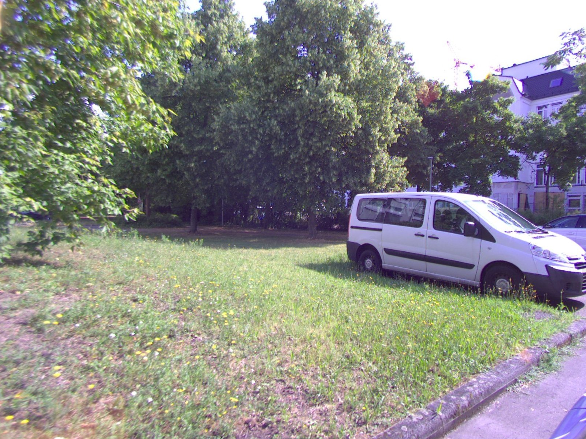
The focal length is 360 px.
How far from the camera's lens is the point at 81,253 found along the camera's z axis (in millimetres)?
6226

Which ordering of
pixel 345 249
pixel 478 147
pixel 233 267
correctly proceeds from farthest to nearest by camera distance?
pixel 478 147 > pixel 345 249 > pixel 233 267

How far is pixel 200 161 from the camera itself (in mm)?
19005

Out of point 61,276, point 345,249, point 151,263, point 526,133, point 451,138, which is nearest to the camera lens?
point 61,276

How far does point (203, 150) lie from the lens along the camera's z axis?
1802 cm

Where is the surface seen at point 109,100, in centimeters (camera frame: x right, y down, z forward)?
(-157, -99, 316)

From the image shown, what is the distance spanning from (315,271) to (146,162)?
1458cm

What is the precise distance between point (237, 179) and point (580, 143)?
1787 cm

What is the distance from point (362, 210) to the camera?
841 cm

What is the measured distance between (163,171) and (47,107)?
43.6ft

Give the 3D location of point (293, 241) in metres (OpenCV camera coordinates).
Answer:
(0.02, 0.97, 16.80)

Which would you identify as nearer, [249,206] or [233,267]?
[233,267]

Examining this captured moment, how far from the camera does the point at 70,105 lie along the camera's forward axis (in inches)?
129

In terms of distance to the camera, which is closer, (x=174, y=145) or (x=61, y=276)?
(x=61, y=276)

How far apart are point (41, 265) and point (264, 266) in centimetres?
376

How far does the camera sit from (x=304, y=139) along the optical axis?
14.7 meters

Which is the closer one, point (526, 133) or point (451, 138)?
point (526, 133)

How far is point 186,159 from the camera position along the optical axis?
18.4m

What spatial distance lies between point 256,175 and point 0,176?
1234 centimetres

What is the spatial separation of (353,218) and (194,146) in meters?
11.5

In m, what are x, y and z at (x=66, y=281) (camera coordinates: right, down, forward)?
(-2.55, 0.67, 4.17)

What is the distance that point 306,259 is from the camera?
32.2ft

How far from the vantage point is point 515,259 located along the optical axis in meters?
5.67
